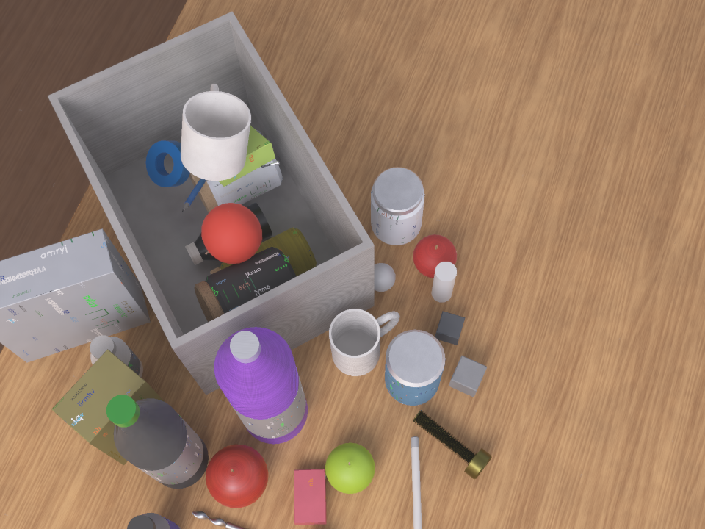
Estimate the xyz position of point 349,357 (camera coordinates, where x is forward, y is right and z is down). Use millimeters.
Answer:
(1157, -4, 117)

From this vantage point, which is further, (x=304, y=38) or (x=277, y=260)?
(x=304, y=38)

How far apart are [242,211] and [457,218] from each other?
0.343 meters

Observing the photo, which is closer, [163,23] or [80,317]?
[80,317]

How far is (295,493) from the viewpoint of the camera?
1.164 m

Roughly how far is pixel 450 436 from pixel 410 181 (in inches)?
13.29

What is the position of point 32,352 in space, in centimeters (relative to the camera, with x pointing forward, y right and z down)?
(123.1, -43.0, 11.8)

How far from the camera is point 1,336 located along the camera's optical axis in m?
1.153

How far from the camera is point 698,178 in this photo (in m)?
1.338

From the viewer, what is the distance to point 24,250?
7.599 feet

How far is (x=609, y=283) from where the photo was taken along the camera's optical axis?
1282 mm

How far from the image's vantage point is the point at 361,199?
1338mm

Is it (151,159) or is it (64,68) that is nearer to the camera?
(151,159)

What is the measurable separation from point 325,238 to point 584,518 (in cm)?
51.3

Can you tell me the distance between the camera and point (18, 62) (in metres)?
2.524

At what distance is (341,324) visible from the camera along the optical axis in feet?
3.979

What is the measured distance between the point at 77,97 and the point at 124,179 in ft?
0.664
